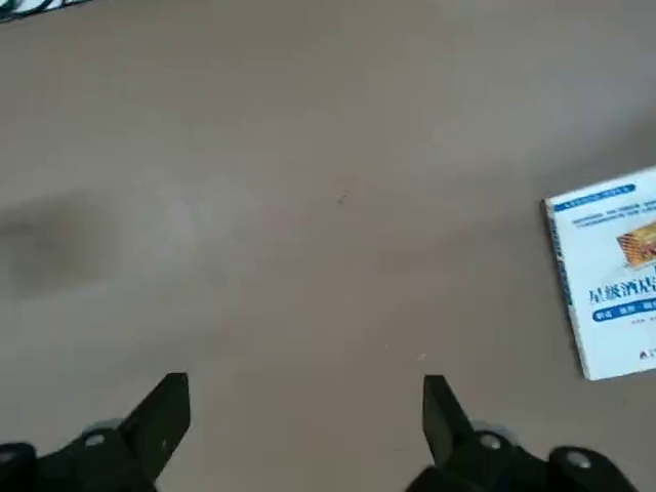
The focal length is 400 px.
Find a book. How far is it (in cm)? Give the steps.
Position in the image: (602, 224)
Opposite edges: (599, 183), (637, 371)
Size in pixels = √((637 - 599)² + (371 - 183)²) = 192 px
True size ≈ 22.9 cm
Distance = focal length × true size / size in pixels = 400 × 22.9 / 192 = 47.7 cm
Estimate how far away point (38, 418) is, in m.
0.533
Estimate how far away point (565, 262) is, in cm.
47.2
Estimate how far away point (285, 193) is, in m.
0.488
